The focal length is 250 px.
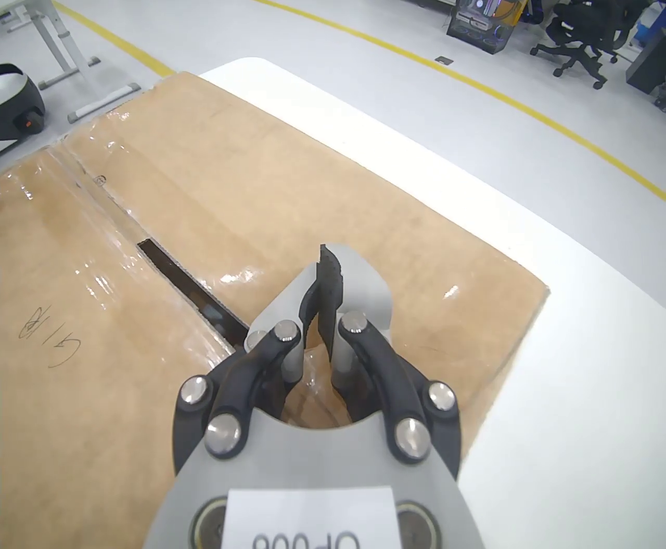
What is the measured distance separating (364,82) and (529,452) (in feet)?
6.390

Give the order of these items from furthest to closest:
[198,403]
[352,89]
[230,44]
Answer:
[230,44]
[352,89]
[198,403]

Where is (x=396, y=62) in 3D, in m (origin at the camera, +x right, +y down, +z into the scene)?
(0.530, -1.477, 1.714)

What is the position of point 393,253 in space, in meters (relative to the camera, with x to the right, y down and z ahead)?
(0.043, -0.008, 0.152)

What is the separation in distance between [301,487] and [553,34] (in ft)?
10.588

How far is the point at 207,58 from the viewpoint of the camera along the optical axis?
5.618 feet

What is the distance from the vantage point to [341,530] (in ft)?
0.152

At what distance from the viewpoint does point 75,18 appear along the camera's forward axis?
2.246 meters

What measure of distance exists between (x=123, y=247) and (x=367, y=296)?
14.2 centimetres

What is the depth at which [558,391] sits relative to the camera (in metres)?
0.240

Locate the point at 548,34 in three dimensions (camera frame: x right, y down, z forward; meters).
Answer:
(1.880, -1.931, 1.773)

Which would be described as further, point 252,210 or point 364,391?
point 252,210

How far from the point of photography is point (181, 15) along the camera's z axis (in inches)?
82.90

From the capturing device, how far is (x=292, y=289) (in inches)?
4.27

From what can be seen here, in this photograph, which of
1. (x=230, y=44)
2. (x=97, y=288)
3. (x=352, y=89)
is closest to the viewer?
(x=97, y=288)

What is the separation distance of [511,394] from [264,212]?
0.961 ft

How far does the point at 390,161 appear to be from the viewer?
0.386 m

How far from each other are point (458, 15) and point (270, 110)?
2591 mm

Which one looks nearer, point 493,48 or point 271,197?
point 271,197

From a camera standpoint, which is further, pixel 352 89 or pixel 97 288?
pixel 352 89

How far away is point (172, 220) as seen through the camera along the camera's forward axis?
152 mm

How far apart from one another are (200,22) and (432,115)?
7.231 feet

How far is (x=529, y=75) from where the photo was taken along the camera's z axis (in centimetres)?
172.2
